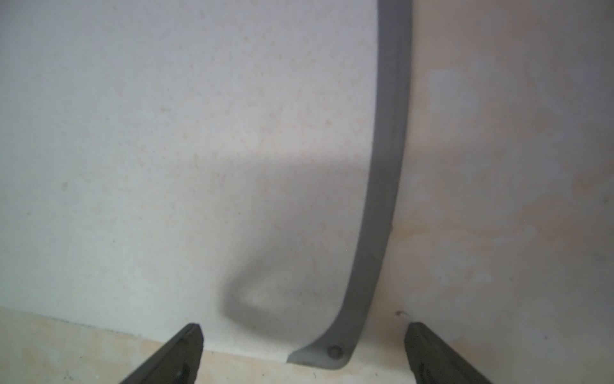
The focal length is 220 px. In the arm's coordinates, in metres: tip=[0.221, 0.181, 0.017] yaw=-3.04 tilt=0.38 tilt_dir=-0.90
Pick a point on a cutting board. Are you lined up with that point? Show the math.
Cutting board: at (167, 133)
Where the gripper would land: (306, 319)
Offset right in the picture ≈ -0.061 m
Offset up in the picture ≈ 0.076 m
Picture right, in the arm's axes = (cos(yaw), sin(yaw)) = (cos(-3.04), sin(-3.04)) = (-0.995, -0.101)
Picture up, in the arm's axes = (-sin(yaw), cos(yaw)) = (0.101, -0.995)
Move = offset right × picture right + offset up × picture up = -0.061 × (-0.995, -0.101) + 0.076 × (0.101, -0.995) = (0.068, -0.069) m
New position = tip + move = (0.221, 0.181) + (0.068, -0.069) = (0.289, 0.112) m
Distance to move = √(0.068² + (-0.069)²) = 0.097 m
Lined up (within 0.02 m)? 0.097 ≥ 0.02, so no
